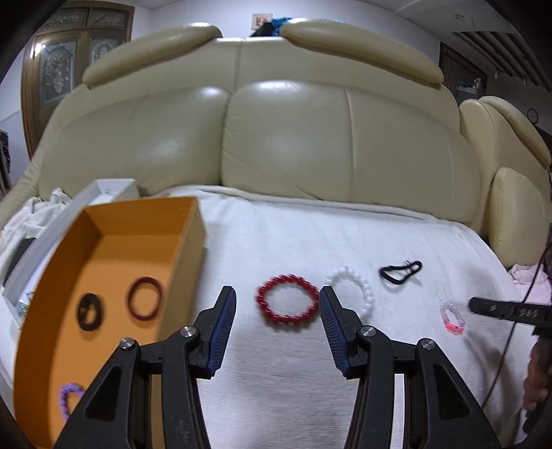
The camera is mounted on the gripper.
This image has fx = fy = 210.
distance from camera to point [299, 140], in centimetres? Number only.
35.2
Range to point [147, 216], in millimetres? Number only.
240
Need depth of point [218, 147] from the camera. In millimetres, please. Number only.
395
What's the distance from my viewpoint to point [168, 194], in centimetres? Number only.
36.8
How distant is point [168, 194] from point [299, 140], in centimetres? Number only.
26.7
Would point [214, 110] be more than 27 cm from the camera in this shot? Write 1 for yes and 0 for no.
1
